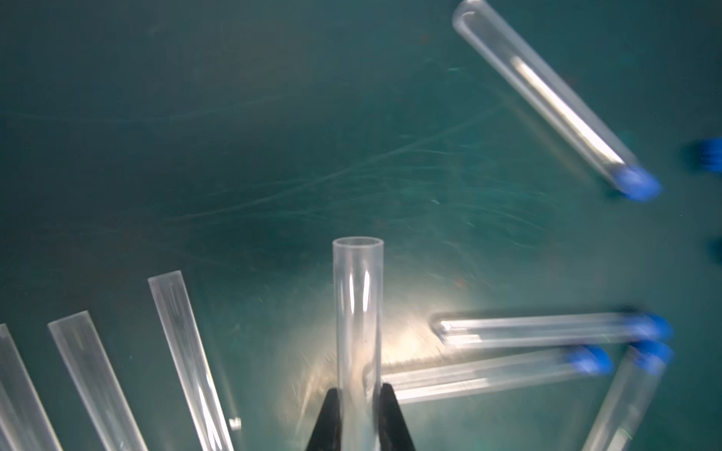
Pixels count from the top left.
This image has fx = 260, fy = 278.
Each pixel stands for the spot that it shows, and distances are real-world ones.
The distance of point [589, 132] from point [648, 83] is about five centimetres.
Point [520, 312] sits eighteen centimetres from the camera.
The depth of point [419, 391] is seventeen centimetres.
